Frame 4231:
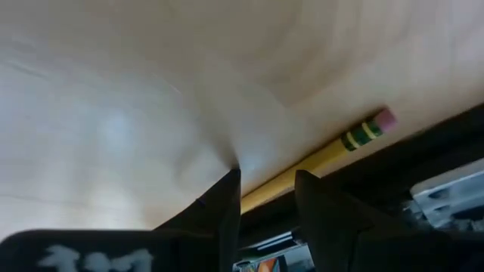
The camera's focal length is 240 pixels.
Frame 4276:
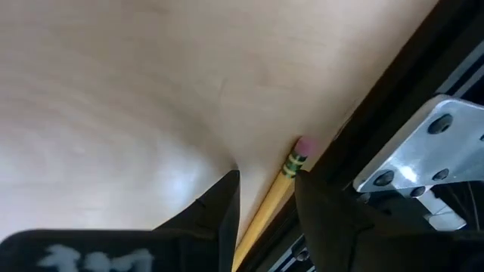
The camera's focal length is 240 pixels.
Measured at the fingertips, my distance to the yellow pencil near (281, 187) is 1.5 centimeters.
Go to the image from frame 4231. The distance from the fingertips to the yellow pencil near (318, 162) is 2.3 centimeters.
